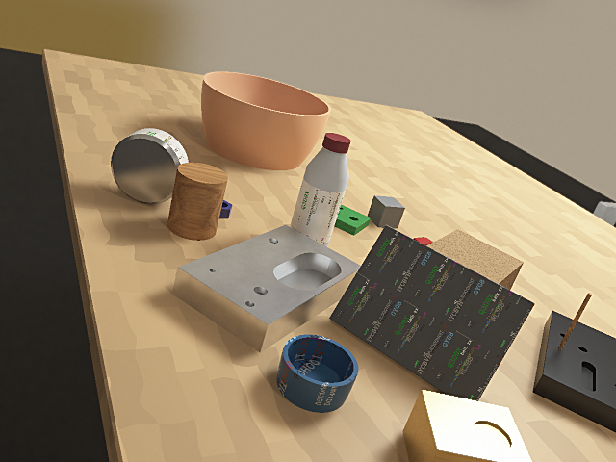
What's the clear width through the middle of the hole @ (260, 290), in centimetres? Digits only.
1.3
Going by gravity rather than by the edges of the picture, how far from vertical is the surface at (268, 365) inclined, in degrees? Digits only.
90
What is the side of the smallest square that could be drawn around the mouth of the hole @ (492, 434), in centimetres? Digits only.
2.8
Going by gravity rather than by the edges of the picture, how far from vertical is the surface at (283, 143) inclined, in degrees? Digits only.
13
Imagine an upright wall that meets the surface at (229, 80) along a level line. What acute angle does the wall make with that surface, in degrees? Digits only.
4
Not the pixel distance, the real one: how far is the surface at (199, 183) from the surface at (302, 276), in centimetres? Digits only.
14.7
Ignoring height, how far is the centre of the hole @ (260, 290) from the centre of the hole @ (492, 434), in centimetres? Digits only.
22.8
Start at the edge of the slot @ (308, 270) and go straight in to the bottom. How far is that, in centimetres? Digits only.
2.0
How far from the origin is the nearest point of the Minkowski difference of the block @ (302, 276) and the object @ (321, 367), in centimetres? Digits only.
2.2
